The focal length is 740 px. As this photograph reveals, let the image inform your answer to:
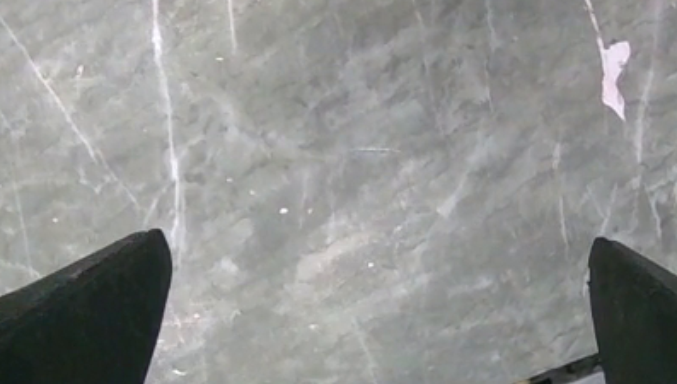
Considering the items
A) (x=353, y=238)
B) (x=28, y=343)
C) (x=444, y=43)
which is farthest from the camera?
(x=353, y=238)

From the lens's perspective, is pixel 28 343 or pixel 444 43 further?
pixel 444 43

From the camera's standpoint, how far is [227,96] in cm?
30.5

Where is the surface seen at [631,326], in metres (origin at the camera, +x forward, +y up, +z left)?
(0.119, -0.022, -0.049)

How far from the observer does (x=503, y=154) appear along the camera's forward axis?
0.310 meters

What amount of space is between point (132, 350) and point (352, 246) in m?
0.192

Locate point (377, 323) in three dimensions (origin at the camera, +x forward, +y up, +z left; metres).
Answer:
(0.333, -0.059, -0.018)

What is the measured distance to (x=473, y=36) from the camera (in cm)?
29.7

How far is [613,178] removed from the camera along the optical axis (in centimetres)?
31.3

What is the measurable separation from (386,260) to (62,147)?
143 millimetres

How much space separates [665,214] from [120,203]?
0.237 meters

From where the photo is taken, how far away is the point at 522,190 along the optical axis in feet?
1.032

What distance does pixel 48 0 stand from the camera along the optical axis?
0.295m

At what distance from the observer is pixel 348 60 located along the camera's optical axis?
11.82 inches

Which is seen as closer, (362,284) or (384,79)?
(384,79)

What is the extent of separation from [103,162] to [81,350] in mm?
210

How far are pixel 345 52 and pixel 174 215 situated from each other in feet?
0.328

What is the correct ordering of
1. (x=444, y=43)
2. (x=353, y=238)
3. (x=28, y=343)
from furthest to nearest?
(x=353, y=238), (x=444, y=43), (x=28, y=343)

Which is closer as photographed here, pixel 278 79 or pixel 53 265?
pixel 278 79

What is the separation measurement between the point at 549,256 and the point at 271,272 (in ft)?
0.404

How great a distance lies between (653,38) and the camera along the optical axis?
296mm

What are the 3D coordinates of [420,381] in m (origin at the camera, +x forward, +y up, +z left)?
(0.341, -0.087, -0.039)

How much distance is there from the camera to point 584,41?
29.7 centimetres
